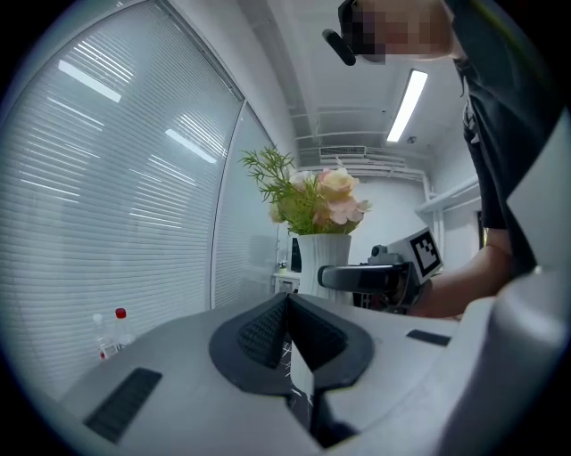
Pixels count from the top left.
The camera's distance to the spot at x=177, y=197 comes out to 22 in.
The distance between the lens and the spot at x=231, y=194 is 37 in.
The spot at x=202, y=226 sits 28 in from the camera.
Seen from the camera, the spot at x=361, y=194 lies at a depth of 114 in.
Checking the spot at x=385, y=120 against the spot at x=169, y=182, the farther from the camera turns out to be the spot at x=385, y=120.
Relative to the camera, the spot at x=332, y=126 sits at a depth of 89 in.
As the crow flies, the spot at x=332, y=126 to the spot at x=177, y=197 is 116 in.
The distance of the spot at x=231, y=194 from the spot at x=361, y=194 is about 117 in.
